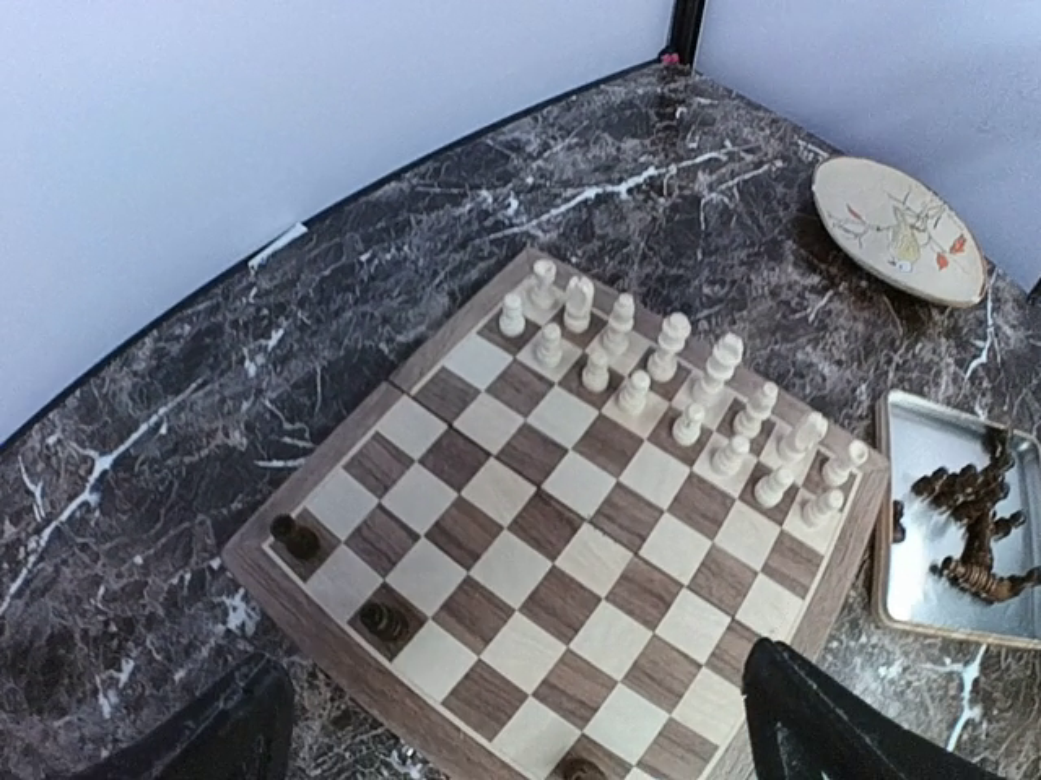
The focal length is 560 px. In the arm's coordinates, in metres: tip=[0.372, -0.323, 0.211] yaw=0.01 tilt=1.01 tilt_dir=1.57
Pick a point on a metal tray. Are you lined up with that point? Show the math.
Metal tray: pixel (931, 615)
Spot straight below the gripper: (513, 709)
Error right in the picture: about 0.263 m
Error up in the picture: about 0.020 m
Picture right, in the arm's axes = (cos(yaw), sin(yaw)) = (cos(0.01), sin(0.01)) = (1.000, 0.010)
Picture up, in the arm's axes = (-sin(yaw), cos(yaw)) = (-0.010, 1.000)
Move = error right * picture right + error up * picture up = 0.263 * (1.000, 0.010) + 0.020 * (-0.010, 1.000) = (0.263, 0.023) m
Target = tip + move = (0.372, -0.323) + (0.263, 0.023) = (0.635, -0.300) m
Distance to move = sqrt(0.263^2 + 0.023^2) = 0.264 m
Lined up (within 0.02 m)? 0.264 >= 0.02, so no
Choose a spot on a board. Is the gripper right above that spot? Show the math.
Board: pixel (553, 538)
Spot straight below the gripper: (513, 709)
Error right in the picture: about 0.021 m
Error up in the picture: about 0.086 m
Picture right, in the arm's axes = (cos(yaw), sin(yaw)) = (cos(0.01), sin(0.01)) = (1.000, 0.010)
Picture up, in the arm's axes = (-sin(yaw), cos(yaw)) = (-0.010, 1.000)
Move = error right * picture right + error up * picture up = 0.021 * (1.000, 0.010) + 0.086 * (-0.010, 1.000) = (0.020, 0.086) m
Target = tip + move = (0.372, -0.323) + (0.020, 0.086) = (0.392, -0.237) m
Distance to move = sqrt(0.020^2 + 0.086^2) = 0.088 m
Lined up (within 0.02 m)? 0.088 >= 0.02, so no
